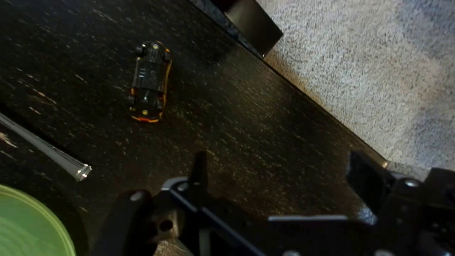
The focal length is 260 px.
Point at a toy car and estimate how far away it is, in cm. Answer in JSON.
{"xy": [150, 81], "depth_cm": 23.5}
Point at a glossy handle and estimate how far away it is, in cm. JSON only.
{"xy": [57, 155], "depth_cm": 24.1}
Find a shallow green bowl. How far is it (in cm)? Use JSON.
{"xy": [28, 223], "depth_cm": 24.0}
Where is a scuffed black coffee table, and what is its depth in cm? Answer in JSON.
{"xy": [241, 117], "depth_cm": 27.1}
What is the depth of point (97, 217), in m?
0.253
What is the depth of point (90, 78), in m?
0.243
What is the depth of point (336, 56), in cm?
72.9
